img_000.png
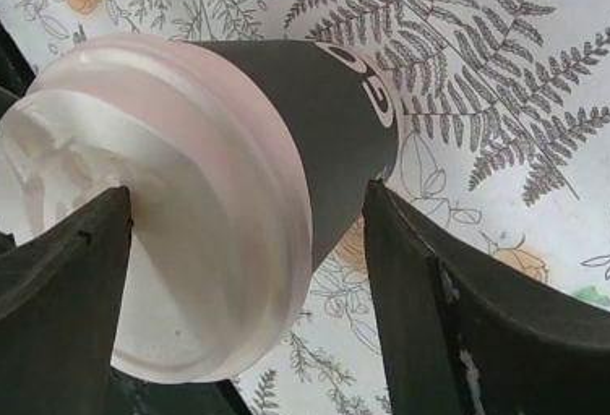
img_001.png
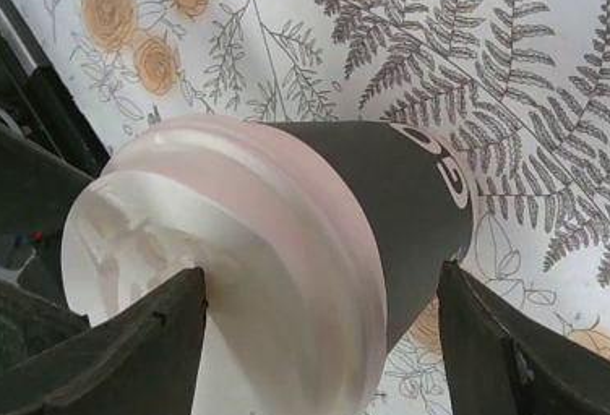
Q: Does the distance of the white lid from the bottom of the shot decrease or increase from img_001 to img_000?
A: Increase
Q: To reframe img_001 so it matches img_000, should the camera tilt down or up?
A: Down
